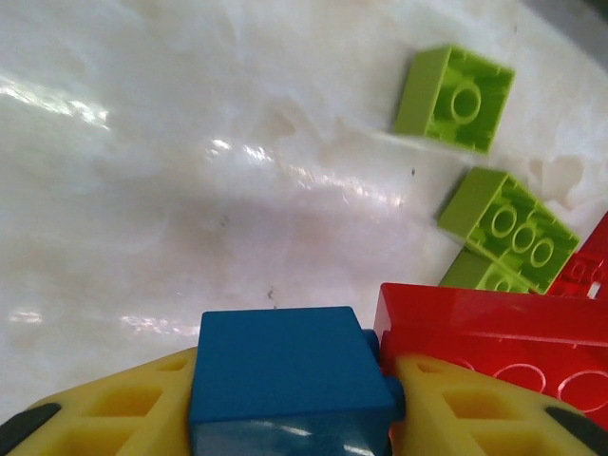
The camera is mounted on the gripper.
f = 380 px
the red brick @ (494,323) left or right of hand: Right
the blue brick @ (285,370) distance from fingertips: 2 centimeters
